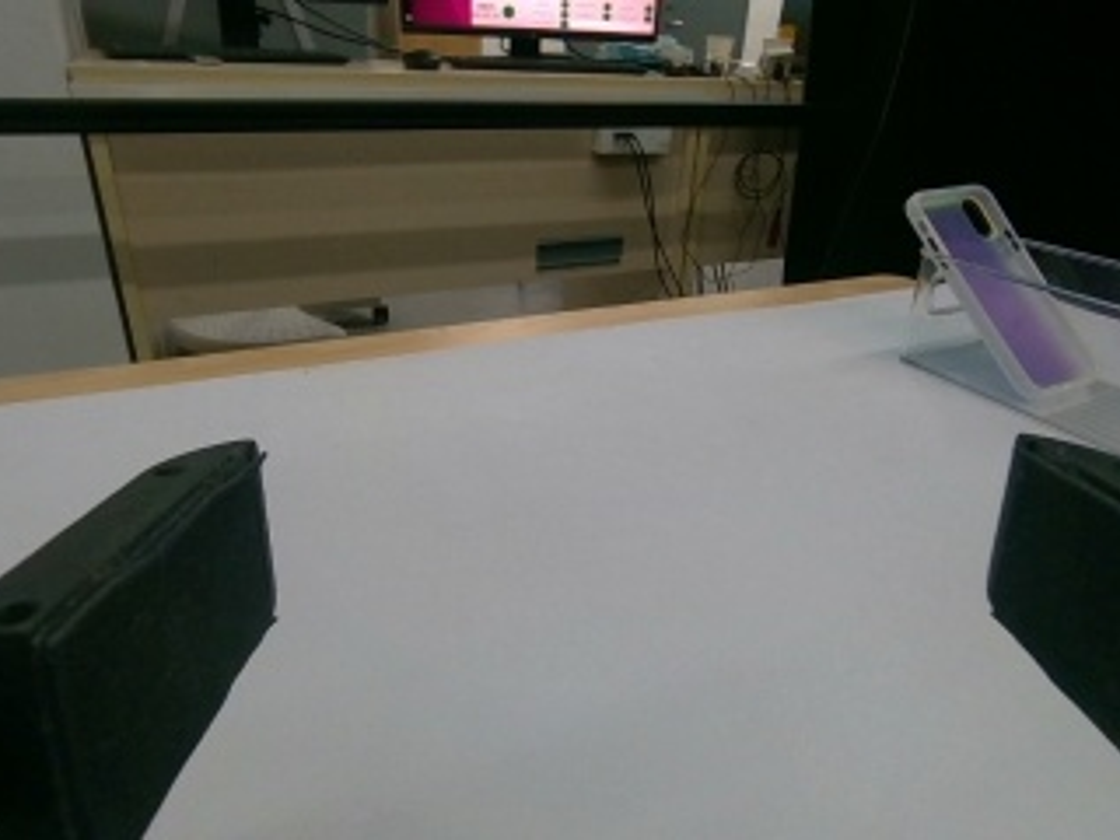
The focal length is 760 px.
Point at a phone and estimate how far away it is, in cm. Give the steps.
Position in the image: (967, 236)
Edges: (940, 191), (1065, 393)
Size in the image = √((1065 - 940)² + (393 - 191)²) = 238 px
Actual size ≈ 15.0 cm
Distance from the camera = focal length · actual size / size in the image = 760 · 15.0 / 238 = 47.9 cm
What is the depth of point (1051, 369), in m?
0.439
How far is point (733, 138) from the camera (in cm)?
167.8
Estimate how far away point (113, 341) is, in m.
1.318
